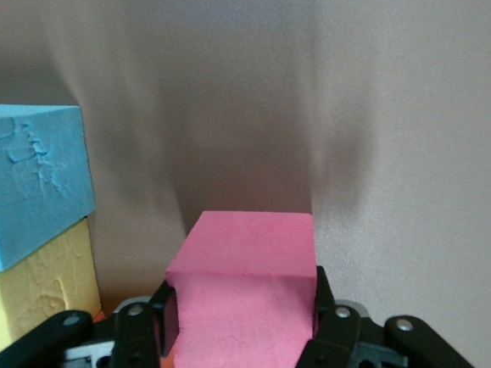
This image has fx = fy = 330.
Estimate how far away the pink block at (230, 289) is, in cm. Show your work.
Actual span ≈ 5.4 cm
Edge pixels: (175, 289), (315, 289)
Apparent span = 315 - 175 = 140 px
Distance from the camera = focal length · actual span / apparent span = 330 · 5.4 / 140 = 12.7 cm
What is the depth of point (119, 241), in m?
0.19
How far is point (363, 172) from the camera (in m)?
0.17
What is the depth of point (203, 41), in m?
0.16
